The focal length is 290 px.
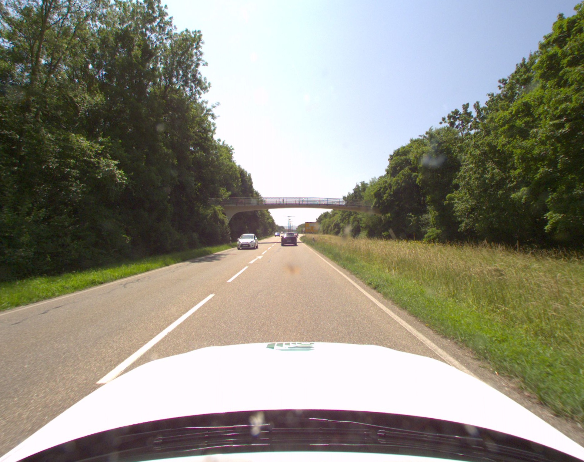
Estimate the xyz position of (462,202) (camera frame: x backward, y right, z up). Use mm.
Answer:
(-26178, 14932, 2459)

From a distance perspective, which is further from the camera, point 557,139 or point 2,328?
point 557,139

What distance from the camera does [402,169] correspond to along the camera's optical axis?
123 ft

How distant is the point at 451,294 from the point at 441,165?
30.0m

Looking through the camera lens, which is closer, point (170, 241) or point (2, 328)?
point (2, 328)

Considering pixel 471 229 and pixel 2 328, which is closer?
pixel 2 328

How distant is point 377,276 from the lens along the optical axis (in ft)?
30.3

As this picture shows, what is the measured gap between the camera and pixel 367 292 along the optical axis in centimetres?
752

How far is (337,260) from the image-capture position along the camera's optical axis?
1479cm

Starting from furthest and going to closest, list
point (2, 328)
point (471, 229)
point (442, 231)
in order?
point (442, 231)
point (471, 229)
point (2, 328)

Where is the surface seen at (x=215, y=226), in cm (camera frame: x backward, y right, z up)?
(-3789, -992, 60)

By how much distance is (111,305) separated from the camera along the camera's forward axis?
6527 mm

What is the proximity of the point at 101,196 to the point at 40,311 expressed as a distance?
1231 centimetres

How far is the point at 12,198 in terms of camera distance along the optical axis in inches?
463

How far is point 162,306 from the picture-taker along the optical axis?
6284 millimetres

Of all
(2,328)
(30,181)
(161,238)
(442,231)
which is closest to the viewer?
(2,328)

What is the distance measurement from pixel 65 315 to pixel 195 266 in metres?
8.34

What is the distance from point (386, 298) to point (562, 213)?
1555 cm

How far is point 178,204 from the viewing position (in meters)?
33.0

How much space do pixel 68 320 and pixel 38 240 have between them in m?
8.77

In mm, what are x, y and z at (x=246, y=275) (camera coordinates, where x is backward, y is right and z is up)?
(-10668, -1679, -1592)

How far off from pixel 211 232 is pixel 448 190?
27244 mm

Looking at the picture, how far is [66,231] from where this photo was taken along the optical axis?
42.0ft
